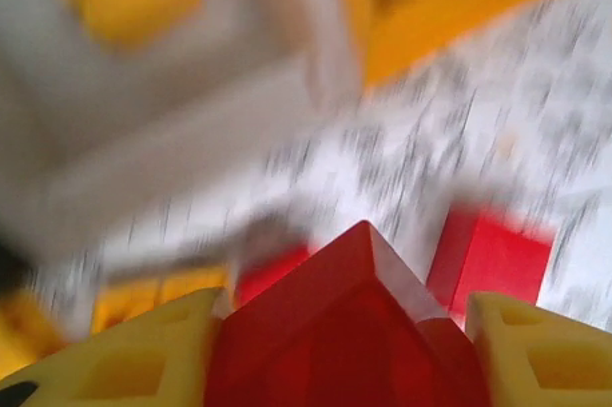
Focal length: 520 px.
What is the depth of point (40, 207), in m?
0.154
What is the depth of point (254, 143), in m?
0.182
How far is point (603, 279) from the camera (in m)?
0.229
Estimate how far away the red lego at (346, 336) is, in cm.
7.6
